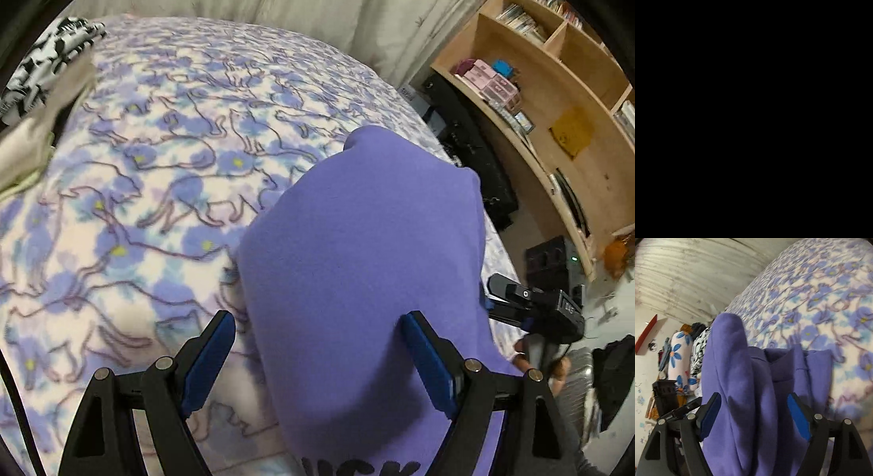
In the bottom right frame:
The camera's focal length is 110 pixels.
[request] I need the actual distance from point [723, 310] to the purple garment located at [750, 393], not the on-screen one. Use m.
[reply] Approx. 1.52 m
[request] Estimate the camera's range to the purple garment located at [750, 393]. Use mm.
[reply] Approx. 116 mm
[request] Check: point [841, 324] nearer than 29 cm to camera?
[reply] Yes
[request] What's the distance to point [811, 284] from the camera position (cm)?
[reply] Approx. 24 cm
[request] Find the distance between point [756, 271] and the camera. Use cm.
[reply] Approx. 94 cm
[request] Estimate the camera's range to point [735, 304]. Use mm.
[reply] Approx. 983 mm
